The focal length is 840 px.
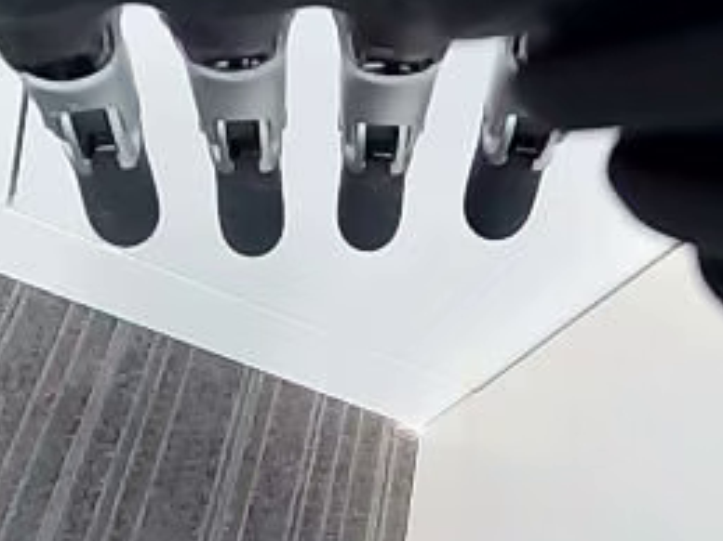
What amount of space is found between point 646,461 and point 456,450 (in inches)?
8.76

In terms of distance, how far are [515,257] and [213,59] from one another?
464 millimetres

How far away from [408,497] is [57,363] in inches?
11.81

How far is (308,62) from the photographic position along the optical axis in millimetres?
461

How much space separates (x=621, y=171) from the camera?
79 millimetres

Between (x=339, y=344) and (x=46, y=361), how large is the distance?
219 millimetres

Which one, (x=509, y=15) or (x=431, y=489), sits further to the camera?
(x=431, y=489)

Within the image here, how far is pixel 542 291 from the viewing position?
1.950 ft

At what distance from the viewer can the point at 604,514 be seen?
19.70 inches

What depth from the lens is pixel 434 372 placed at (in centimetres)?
68.8

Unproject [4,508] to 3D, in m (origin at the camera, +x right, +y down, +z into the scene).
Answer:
(-0.236, 0.156, 0.564)

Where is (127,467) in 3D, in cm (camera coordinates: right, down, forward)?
(-16.9, 13.9, 61.2)

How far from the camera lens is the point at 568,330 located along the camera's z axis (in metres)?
0.606

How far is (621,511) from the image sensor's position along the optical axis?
0.488 m

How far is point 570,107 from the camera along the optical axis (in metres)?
0.073

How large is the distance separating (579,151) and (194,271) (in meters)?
0.290

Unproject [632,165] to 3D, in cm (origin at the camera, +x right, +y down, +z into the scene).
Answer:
(2.4, -1.0, 7.7)

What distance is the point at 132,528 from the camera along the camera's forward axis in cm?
59.5

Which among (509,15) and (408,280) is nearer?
(509,15)

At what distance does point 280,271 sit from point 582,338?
0.216m

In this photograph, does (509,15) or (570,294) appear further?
(570,294)
